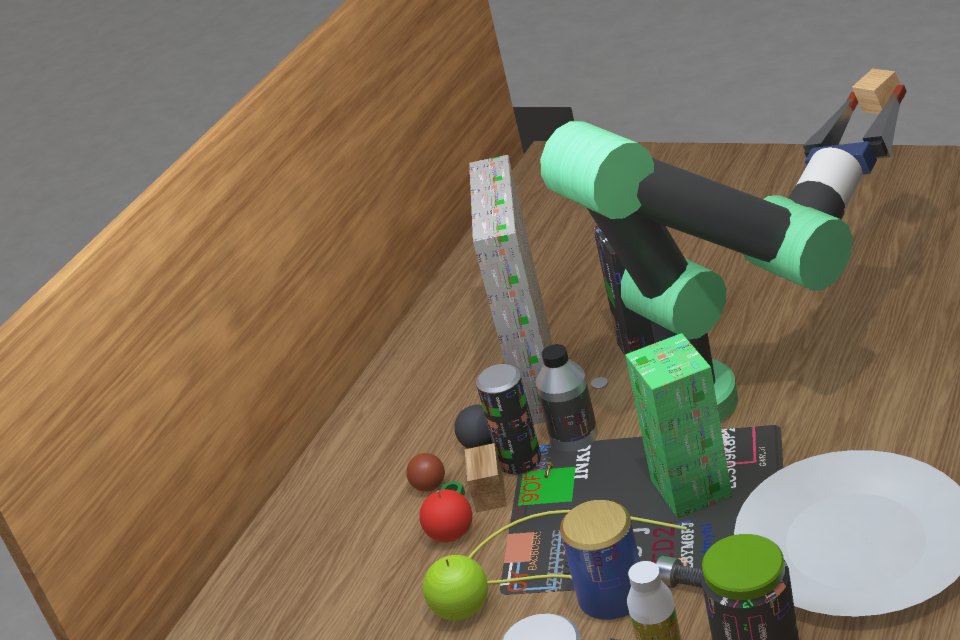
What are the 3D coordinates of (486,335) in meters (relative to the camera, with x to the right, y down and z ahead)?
(0.009, 0.021, 2.047)

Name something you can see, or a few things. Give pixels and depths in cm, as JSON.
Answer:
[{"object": "block", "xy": [875, 89], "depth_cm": 179.2}]

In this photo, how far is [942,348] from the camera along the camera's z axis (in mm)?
1808

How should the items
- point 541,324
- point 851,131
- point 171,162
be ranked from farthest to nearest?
point 171,162
point 851,131
point 541,324

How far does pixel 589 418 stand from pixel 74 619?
0.63 meters

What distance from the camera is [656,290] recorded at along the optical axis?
66.33 inches

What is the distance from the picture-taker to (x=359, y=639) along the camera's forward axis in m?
1.62

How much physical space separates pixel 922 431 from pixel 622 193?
1.504ft

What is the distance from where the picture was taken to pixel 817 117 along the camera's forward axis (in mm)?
3841

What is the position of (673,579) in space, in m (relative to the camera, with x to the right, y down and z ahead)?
(0.204, 0.274, 1.569)

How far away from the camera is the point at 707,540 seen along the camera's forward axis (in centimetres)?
162.8

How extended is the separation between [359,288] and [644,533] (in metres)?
0.62

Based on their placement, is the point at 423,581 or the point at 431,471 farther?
the point at 431,471

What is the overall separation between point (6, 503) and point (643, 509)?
69.1 cm

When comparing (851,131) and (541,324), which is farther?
(851,131)

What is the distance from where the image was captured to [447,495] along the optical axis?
1.70 metres

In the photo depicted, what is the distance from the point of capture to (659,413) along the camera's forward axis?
5.192ft

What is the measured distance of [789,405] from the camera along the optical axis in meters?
1.78
